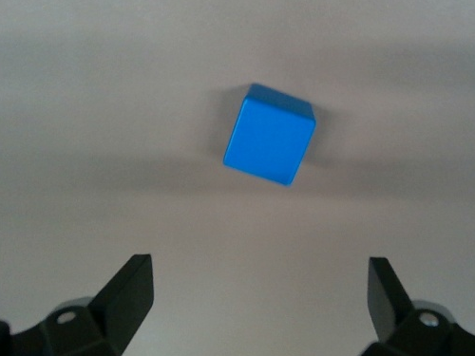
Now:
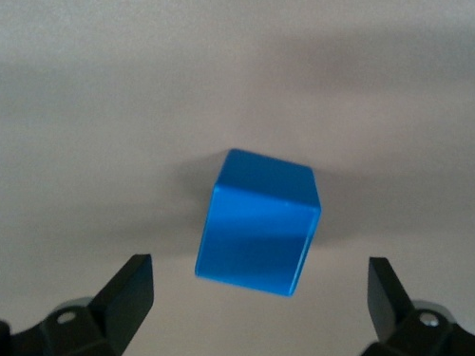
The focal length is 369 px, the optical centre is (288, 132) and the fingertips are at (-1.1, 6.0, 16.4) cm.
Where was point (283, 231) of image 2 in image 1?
[288, 134]
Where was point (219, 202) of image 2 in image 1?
[247, 109]
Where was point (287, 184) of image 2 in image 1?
[293, 106]
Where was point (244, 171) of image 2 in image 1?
[263, 94]
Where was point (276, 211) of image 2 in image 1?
[285, 120]
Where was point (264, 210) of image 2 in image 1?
[276, 119]
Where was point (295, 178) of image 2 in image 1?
[299, 104]
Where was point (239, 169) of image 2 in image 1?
[260, 93]
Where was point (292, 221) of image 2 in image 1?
[295, 129]
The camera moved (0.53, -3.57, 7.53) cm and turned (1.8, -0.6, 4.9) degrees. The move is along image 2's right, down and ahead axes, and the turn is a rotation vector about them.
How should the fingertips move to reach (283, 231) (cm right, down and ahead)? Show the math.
Match in image 1: (288, 134)
Lens distortion: small
Without the rotation = (288, 134) rotated by (-1.8, 0.6, -4.9) degrees = (293, 145)
Shift in y = 145 - 231 = -86 px
Pixels from centre = 145 - 132 = 13 px
Depth = (focal length * move down - pixels from centre * move ahead) / shift = (369 * (-3.57) - 13 * 7.53) / (-86) = (-1317.33 - 97.89) / (-86) = -1415.22 / (-86) = 16.5 cm
Right of the camera = (x - centre x) * depth / focal length = (283 - 288) * 16.5 / 369 = -0.2 cm
Down from the camera = (y - centre y) * depth / focal length = (231 - 132) * 16.5 / 369 = 4.4 cm
Offset = (right, down, depth) - fingertips = (-0.2, 4.4, 16.5) - (-1.1, 6.0, 16.4) = (0.9, -1.6, 0.1) cm
Between the fingers? maybe
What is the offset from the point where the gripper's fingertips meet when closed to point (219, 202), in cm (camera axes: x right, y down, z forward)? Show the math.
Match in image 1: (247, 109)
Lens distortion: small
Without the rotation = (247, 109) rotated by (-1.8, 0.6, -4.9) degrees = (250, 124)
Shift in y = 124 - 202 = -78 px
Pixels from centre = 124 - 132 = -8 px
Depth = (focal length * move down - pixels from centre * move ahead) / shift = (369 * (-3.57) - (-8) * 7.53) / (-78) = (-1317.33 - (-60.24)) / (-78) = -1257.09 / (-78) = 16.1 cm
Right of the camera = (x - centre x) * depth / focal length = (219 - 288) * 16.1 / 369 = -3.0 cm
Down from the camera = (y - centre y) * depth / focal length = (202 - 132) * 16.1 / 369 = 3.1 cm
Offset = (right, down, depth) - fingertips = (-3.0, 3.1, 16.1) - (-1.1, 6.0, 16.4) = (-1.9, -2.9, -0.3) cm
Between the fingers? no
